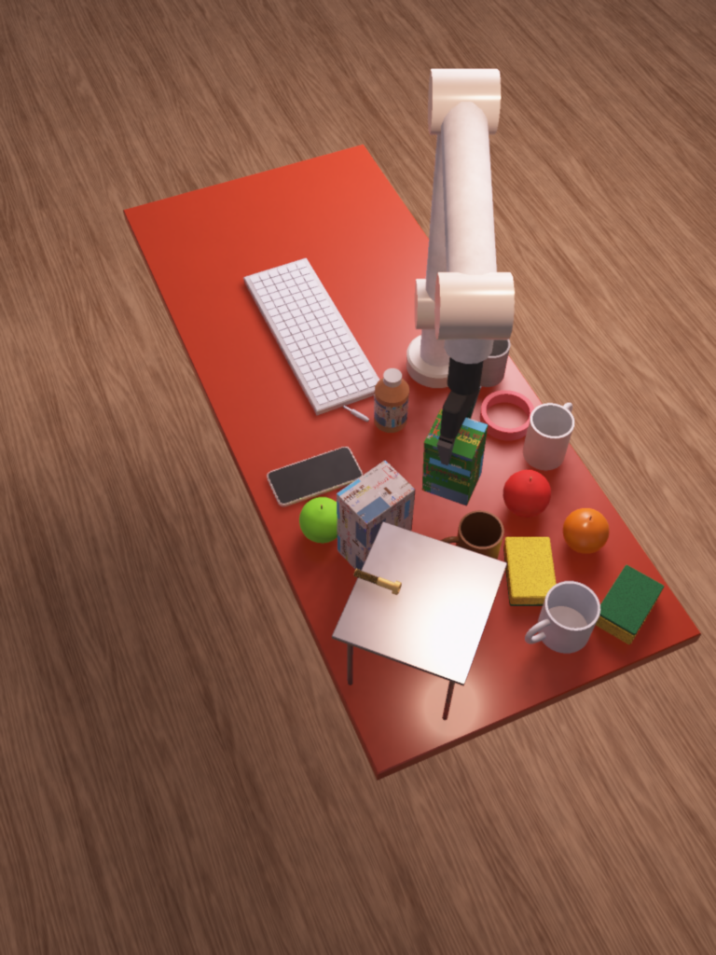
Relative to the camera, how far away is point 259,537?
99.76 inches

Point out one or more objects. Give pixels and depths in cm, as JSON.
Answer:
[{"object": "box", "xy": [460, 465], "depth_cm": 145.4}, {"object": "mug", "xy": [570, 613], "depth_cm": 152.8}]

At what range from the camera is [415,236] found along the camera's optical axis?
6.584 ft

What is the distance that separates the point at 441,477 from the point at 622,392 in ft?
4.811

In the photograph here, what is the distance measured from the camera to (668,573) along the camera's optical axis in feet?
8.142

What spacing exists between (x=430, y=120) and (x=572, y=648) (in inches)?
30.69

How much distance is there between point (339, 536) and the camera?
1548 millimetres

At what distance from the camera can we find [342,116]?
11.526ft

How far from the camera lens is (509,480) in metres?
1.602

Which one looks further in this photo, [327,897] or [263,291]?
[327,897]

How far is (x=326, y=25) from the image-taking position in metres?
3.830

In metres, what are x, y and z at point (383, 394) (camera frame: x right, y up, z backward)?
(0.042, 0.136, -1.659)

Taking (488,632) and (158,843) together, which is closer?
(488,632)

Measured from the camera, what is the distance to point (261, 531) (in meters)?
2.545

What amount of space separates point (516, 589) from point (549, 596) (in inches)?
2.34

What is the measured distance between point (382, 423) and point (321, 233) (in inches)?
20.05

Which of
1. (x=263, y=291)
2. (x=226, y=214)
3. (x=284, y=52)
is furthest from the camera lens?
(x=284, y=52)

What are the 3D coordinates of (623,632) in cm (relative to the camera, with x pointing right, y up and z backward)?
(39.2, -23.0, -148.7)
